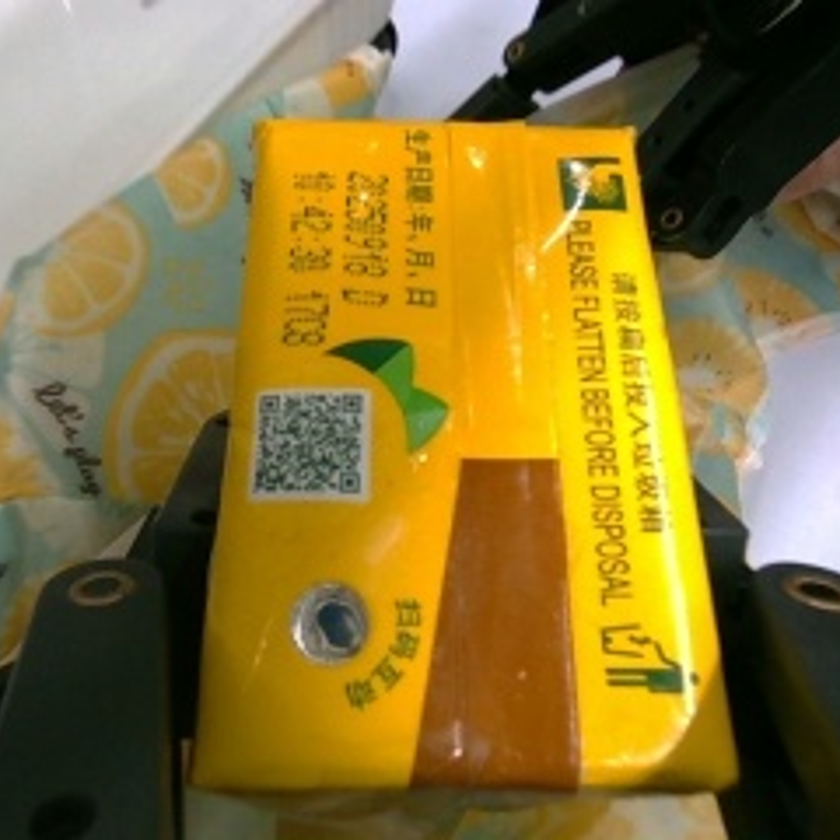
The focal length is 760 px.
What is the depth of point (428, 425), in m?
0.077
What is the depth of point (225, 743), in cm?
6.5
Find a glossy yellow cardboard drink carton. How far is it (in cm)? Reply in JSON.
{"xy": [460, 621], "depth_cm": 6.9}
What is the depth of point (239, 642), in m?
0.068
